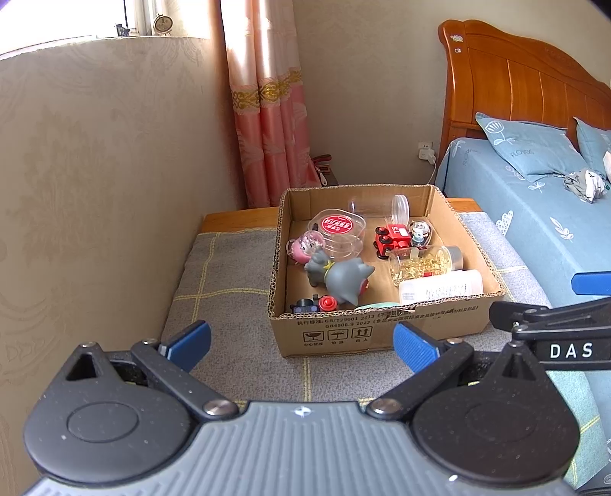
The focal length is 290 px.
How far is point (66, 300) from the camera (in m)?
0.178
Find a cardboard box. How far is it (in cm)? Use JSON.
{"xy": [340, 331], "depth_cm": 26.7}
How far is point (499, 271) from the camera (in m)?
0.370
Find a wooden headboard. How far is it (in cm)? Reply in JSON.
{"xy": [501, 74], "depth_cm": 92.5}
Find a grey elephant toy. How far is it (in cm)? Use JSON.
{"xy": [344, 279], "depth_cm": 31.6}
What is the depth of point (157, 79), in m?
0.323
